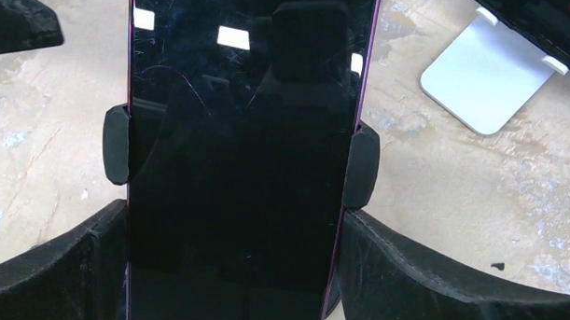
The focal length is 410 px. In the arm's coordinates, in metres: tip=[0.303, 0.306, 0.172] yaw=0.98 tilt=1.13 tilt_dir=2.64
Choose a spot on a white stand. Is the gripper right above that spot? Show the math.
White stand: at (491, 71)
Spot straight below the gripper: (231, 207)
Offset right in the image ≈ 0.162 m
Offset up in the image ≈ 0.114 m
Image right, in the arm's axes = (cos(yaw), sin(yaw)) = (cos(0.98), sin(0.98)) = (0.557, 0.830)
Image up, in the arm's axes = (-sin(yaw), cos(yaw)) = (-0.830, 0.557)
Move = offset right × image right + offset up × image up = 0.162 × (0.557, 0.830) + 0.114 × (-0.830, 0.557) = (-0.004, 0.198) m
Target = tip + move = (0.303, 0.306) + (-0.004, 0.198) = (0.299, 0.504) m
Length of the move = √((-0.004)² + 0.198²) = 0.198 m
Lined up (within 0.02 m)? 0.198 ≥ 0.02, so no
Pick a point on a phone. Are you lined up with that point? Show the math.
Phone: at (254, 6)
Spot straight below the gripper: (231, 207)
Offset right in the image ≈ 0.016 m
Offset up in the image ≈ 0.050 m
Image right, in the arm's axes = (cos(yaw), sin(yaw)) = (cos(0.98), sin(0.98)) = (0.557, 0.830)
Image up, in the arm's axes = (-sin(yaw), cos(yaw)) = (-0.830, 0.557)
Move = offset right × image right + offset up × image up = 0.016 × (0.557, 0.830) + 0.050 × (-0.830, 0.557) = (-0.033, 0.041) m
Target = tip + move = (0.303, 0.306) + (-0.033, 0.041) = (0.270, 0.347) m
Length of the move = √((-0.033)² + 0.041²) = 0.053 m
Lined up (within 0.02 m)? 0.053 ≥ 0.02, so no
